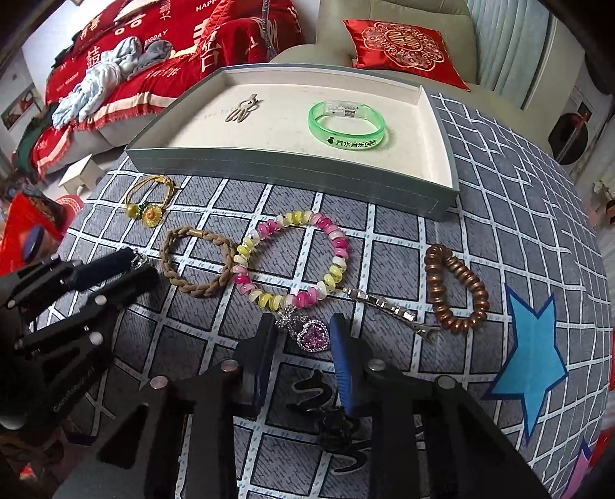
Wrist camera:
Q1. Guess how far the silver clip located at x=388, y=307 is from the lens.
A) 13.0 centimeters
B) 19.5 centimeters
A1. A)

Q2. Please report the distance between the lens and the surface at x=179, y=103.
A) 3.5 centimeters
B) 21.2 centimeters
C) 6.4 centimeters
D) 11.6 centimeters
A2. B)

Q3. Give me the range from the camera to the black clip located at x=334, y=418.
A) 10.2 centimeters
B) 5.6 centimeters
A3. A)

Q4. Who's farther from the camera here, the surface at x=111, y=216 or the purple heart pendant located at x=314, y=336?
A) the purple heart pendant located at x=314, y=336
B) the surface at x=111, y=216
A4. B)

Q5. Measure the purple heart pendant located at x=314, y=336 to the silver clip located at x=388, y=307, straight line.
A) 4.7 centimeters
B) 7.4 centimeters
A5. A)

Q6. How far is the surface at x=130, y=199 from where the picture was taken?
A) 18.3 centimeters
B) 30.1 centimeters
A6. A)

